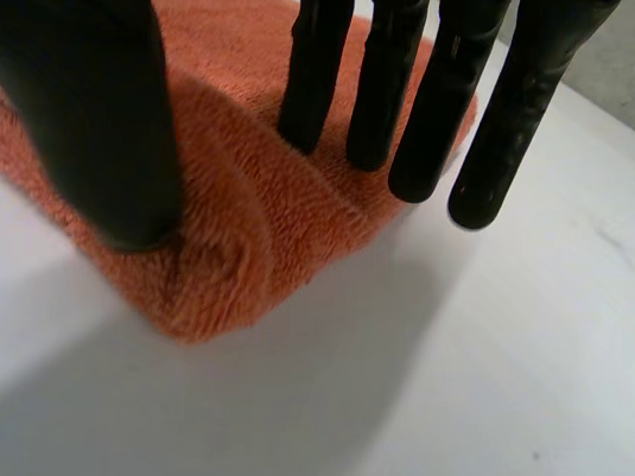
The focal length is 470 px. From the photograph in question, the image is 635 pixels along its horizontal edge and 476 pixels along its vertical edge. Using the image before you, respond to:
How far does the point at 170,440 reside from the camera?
10.5 centimetres

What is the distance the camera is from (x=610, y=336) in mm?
204

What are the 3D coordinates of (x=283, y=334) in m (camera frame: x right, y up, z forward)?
(-0.010, -0.027, 0.134)

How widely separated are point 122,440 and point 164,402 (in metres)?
0.012

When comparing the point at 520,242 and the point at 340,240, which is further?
the point at 520,242

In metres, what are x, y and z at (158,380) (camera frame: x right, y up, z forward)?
(-0.038, -0.034, 0.113)

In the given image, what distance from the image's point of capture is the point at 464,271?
0.193 m

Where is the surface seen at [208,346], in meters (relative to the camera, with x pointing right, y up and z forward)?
(-0.028, -0.028, 0.122)

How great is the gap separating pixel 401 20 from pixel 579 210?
0.211 meters

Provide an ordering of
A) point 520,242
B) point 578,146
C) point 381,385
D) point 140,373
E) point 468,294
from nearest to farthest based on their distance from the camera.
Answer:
point 140,373 → point 381,385 → point 468,294 → point 520,242 → point 578,146

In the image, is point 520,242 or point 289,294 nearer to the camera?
point 289,294

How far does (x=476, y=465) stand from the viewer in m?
0.130

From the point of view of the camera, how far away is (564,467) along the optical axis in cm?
14.2

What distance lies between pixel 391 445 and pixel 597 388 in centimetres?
10.0

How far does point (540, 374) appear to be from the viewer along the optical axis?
16.7cm

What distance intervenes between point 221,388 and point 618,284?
221 mm

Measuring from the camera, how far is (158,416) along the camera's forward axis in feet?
0.353

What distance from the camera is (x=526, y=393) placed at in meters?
0.158

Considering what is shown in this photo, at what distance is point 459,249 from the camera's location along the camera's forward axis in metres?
0.203

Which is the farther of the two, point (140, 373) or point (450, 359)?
point (450, 359)

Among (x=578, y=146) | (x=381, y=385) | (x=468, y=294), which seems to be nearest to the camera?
(x=381, y=385)

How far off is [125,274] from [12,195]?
0.043 metres
